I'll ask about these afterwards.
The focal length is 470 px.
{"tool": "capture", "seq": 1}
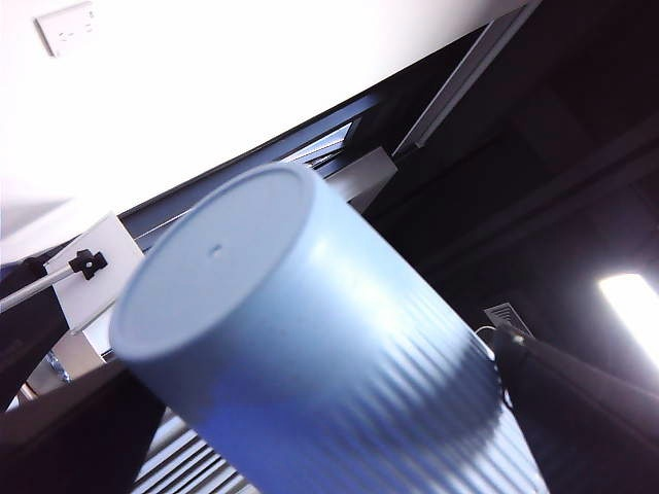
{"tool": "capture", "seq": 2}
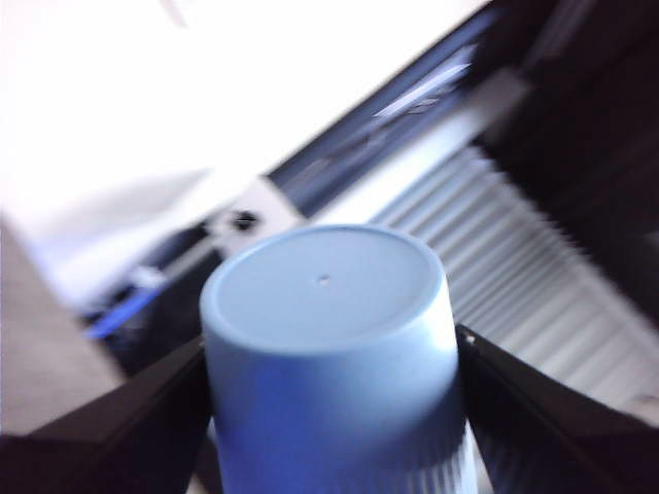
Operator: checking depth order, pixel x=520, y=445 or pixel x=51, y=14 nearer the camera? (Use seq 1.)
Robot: pixel x=520, y=445
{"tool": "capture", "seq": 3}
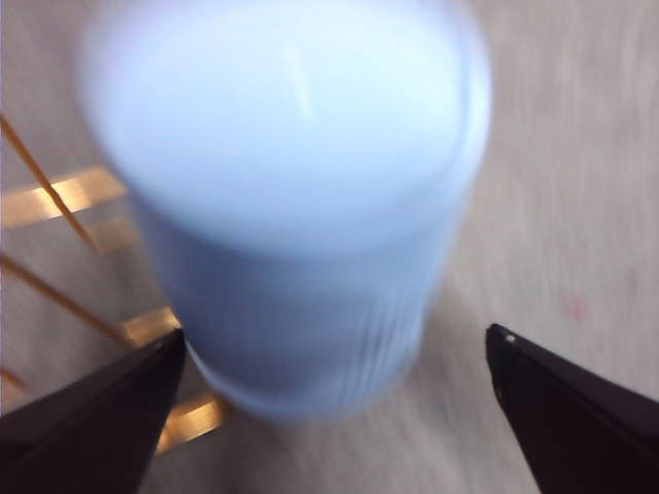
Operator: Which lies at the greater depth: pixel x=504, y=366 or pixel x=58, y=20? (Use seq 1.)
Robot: pixel x=58, y=20
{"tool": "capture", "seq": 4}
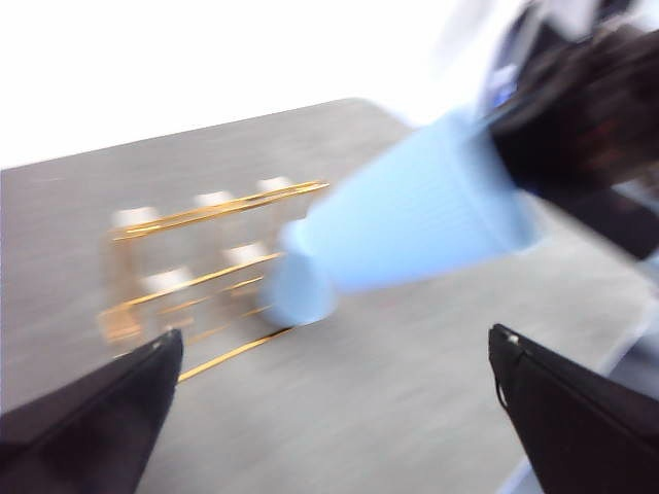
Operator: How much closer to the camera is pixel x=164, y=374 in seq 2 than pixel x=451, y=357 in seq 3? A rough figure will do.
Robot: 115 millimeters
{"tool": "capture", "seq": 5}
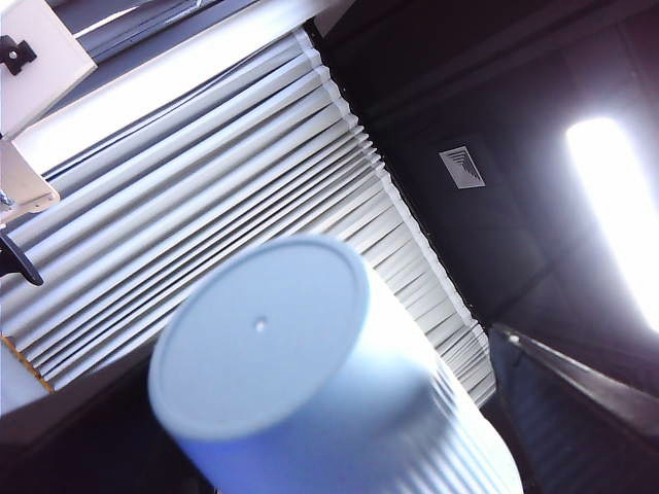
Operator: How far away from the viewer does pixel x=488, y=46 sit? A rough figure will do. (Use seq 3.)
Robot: 357 millimeters
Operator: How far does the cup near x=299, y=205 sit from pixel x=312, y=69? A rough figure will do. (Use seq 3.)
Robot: 83 millimeters
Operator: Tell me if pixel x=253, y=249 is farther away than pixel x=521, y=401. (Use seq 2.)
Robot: yes
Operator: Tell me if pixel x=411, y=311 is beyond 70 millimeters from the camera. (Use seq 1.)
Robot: yes
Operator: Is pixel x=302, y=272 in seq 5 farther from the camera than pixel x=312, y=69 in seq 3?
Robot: no
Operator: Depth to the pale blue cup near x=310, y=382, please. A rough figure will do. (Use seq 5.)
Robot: 88 millimeters
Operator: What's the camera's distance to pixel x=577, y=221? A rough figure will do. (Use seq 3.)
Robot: 267 millimeters
